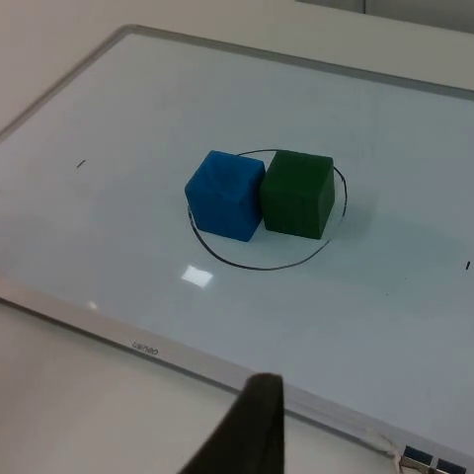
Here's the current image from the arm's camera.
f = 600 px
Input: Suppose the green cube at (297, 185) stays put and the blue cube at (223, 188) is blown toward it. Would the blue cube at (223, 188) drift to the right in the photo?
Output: yes
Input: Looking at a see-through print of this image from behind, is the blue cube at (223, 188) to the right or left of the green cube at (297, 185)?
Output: right
